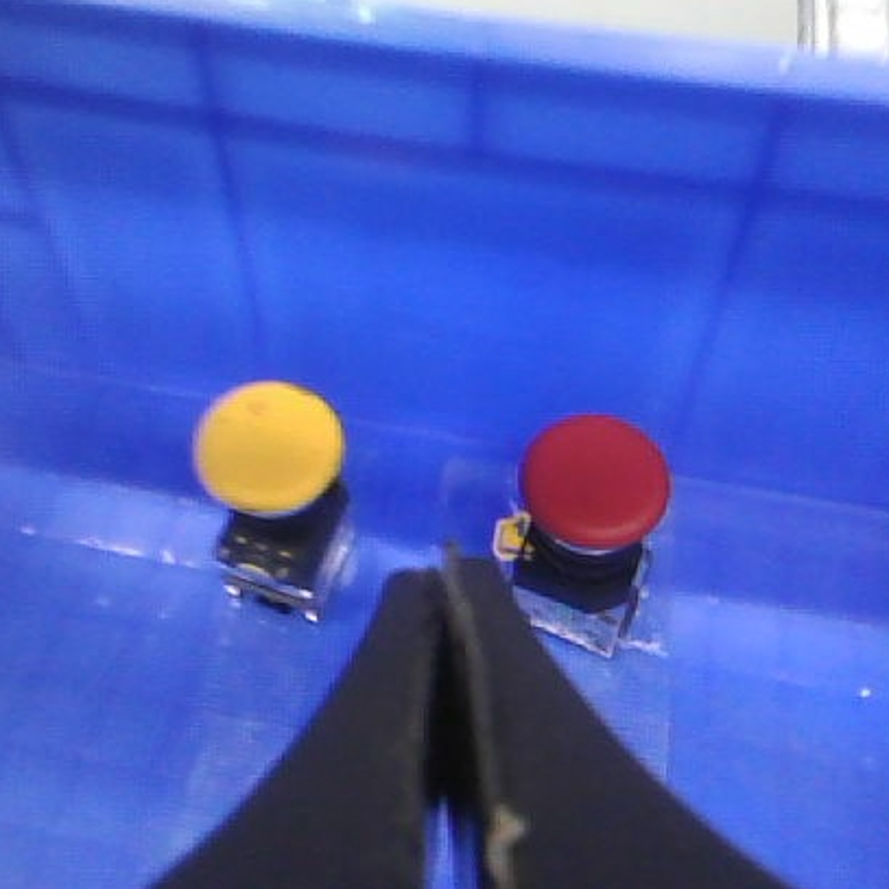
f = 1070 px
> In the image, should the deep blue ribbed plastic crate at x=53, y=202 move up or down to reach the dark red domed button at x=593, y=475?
Down.
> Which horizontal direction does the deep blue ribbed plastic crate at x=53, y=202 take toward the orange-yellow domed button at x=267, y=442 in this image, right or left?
Right.
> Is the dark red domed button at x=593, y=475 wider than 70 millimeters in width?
No.
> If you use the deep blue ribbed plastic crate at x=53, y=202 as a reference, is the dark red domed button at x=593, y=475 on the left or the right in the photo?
Right.
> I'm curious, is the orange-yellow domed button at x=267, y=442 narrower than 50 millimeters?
Yes.
